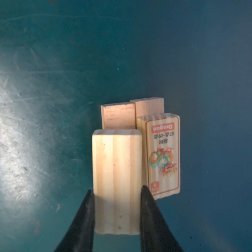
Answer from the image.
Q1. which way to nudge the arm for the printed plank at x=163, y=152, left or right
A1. right

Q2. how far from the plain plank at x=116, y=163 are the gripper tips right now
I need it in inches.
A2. 1.0 inches

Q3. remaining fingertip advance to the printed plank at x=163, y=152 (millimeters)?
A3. 22 millimeters

